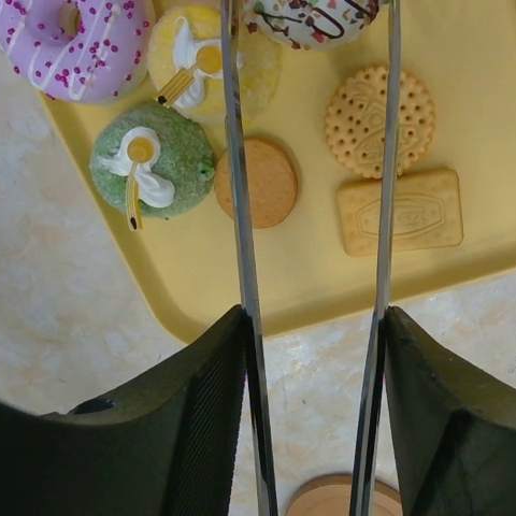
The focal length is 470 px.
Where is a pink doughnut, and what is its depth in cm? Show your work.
Pixel: (85, 67)
Endpoints: (3, 51), (144, 51)
Apparent size = 144 − 3 = 141 px
Real size ≈ 5.9 cm
Distance = focal length × real size ÷ apparent size = 470 × 5.9 ÷ 141 = 19.7 cm
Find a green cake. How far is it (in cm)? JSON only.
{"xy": [183, 166], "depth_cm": 20.9}
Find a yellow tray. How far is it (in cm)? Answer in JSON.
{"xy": [477, 42], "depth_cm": 19.4}
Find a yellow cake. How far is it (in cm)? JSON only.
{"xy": [202, 108], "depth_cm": 19.1}
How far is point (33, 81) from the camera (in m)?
0.196
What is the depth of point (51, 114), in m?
0.224
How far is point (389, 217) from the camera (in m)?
0.213
